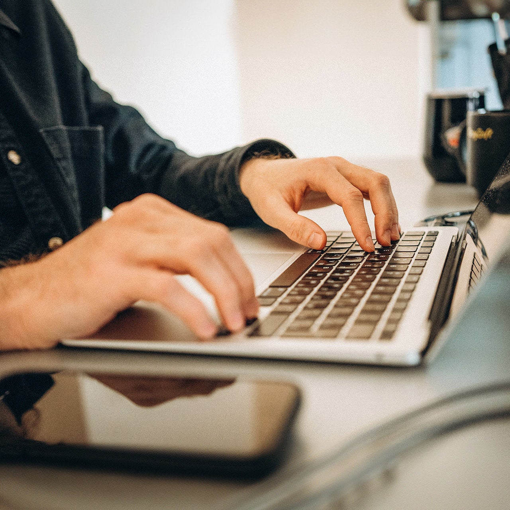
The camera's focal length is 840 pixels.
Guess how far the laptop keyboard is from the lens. 28.0 in.
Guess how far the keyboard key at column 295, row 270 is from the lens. 30.5 in.
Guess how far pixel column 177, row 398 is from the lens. 23.0 in.
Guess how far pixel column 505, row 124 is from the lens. 41.2 in.
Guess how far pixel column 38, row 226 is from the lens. 39.6 in.
